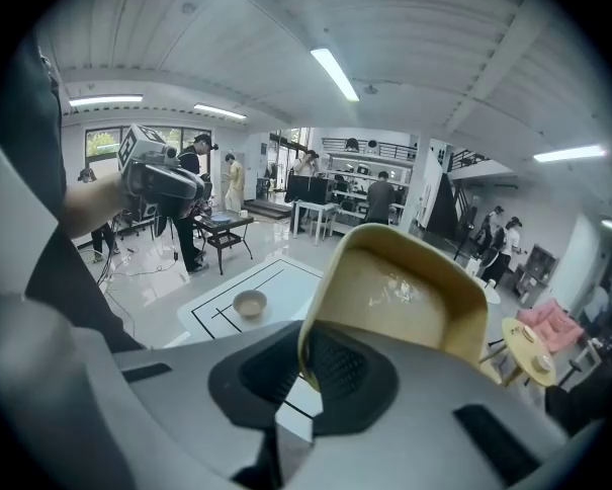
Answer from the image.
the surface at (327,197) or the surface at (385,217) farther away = The surface at (327,197)
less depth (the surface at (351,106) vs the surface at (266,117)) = The surface at (351,106)
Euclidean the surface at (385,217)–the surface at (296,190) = 5.5 feet
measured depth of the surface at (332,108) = 8.8 feet
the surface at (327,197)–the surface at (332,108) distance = 7.0 feet
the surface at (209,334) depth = 1.3 feet
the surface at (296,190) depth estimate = 9.3 feet
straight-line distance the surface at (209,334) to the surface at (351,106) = 12.9 feet
